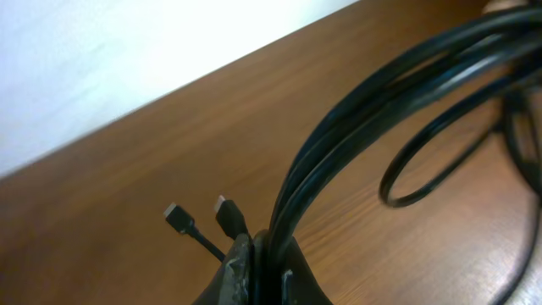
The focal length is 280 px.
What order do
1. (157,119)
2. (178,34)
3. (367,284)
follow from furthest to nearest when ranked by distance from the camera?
(157,119) → (178,34) → (367,284)

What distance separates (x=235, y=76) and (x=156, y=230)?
34.1 centimetres

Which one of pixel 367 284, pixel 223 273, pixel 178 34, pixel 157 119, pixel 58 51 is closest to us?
pixel 223 273

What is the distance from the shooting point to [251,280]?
0.257 feet

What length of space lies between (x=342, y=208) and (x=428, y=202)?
0.449 feet

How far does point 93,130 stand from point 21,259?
0.238 m

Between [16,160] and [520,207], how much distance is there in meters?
0.846

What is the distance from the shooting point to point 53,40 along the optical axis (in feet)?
1.279

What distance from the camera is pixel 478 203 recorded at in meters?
0.429

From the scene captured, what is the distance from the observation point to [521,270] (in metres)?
0.379

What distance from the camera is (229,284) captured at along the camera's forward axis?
0.202 feet

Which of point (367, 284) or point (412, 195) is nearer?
point (367, 284)

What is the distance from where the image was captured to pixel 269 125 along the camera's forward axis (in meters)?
0.521

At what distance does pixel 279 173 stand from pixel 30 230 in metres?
0.410

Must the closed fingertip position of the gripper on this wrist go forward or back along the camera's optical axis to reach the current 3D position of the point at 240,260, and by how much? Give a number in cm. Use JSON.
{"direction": "back", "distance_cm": 2.2}

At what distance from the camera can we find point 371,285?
14.88 inches

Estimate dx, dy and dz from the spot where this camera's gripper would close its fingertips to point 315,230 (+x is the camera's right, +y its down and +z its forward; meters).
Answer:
(0.068, 0.084, 0.324)

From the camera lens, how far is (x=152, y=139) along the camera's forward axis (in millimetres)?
516

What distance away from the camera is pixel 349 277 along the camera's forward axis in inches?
15.11

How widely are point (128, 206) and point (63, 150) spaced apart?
0.189m

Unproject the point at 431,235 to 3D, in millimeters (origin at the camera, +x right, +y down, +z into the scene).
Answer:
(239, 124, 407)

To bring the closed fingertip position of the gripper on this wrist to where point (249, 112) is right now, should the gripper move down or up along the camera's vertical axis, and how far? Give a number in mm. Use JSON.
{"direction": "up", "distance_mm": 113}

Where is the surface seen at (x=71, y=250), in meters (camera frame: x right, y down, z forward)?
(-0.307, 0.150, 0.418)

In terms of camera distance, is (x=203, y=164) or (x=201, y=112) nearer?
(x=203, y=164)

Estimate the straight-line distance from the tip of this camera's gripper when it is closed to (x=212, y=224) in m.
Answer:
0.356

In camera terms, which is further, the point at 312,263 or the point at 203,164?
the point at 203,164

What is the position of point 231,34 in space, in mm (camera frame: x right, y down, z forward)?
(-82, -242, 559)
